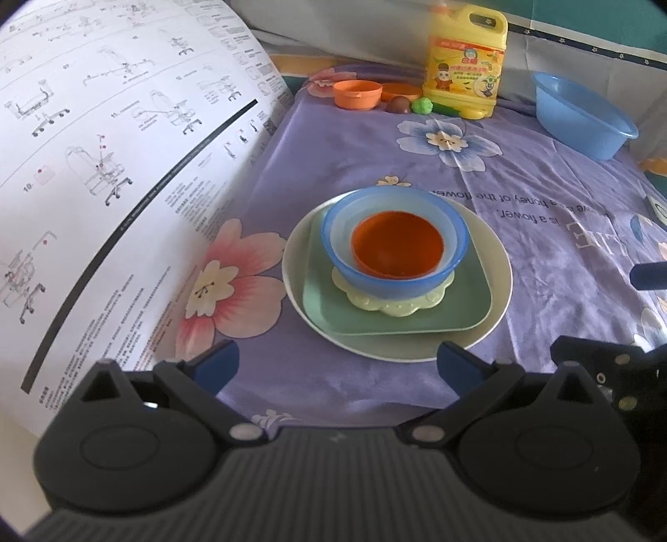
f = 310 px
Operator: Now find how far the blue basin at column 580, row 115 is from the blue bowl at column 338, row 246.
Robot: About 539 millimeters
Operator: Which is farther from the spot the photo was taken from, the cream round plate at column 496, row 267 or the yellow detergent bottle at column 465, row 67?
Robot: The yellow detergent bottle
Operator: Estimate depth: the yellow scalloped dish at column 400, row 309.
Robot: About 218 millimeters
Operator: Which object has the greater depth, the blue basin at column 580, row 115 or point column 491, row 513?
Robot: The blue basin at column 580, row 115
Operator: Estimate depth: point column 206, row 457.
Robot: About 50 millimeters
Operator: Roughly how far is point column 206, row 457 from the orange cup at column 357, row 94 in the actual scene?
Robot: About 552 millimeters
